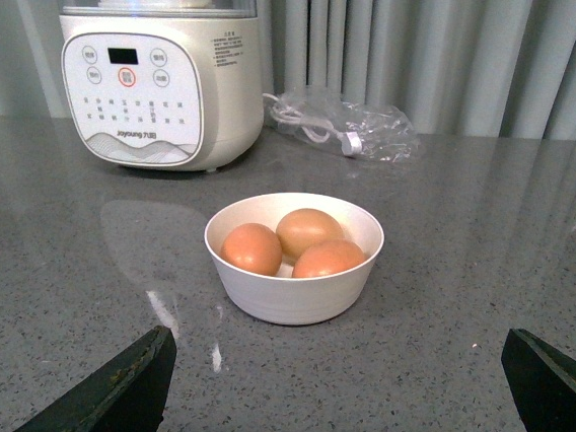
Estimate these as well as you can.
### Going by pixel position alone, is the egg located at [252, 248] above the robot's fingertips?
Yep

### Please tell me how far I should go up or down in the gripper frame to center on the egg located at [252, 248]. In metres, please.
Down 0.06 m

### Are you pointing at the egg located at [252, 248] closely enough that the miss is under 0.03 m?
Nope

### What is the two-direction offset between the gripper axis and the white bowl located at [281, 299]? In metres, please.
Left 0.02 m, then down 0.07 m

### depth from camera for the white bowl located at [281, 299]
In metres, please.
0.23 m

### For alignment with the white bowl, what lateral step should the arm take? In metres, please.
Left 0.02 m

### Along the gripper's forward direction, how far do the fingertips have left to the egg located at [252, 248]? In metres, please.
0.15 m

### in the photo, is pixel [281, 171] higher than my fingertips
Yep

